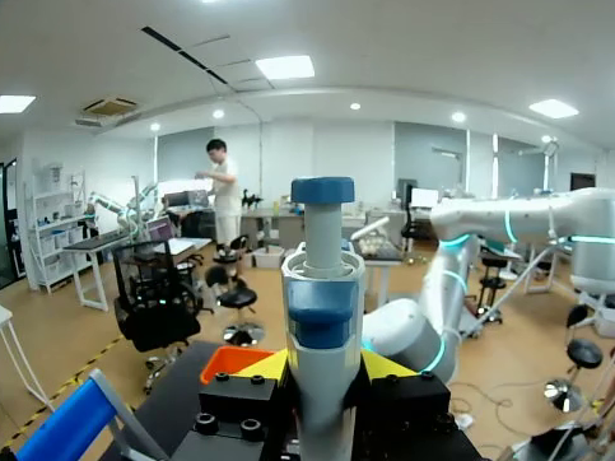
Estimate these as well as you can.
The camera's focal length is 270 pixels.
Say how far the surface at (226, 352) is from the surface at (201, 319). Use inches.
80.3 in

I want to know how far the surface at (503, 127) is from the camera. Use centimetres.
385.7 cm

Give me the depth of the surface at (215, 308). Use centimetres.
268.0 cm

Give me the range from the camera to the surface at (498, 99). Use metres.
2.834 m

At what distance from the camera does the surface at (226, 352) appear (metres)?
0.652 m

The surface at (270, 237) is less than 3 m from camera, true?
No

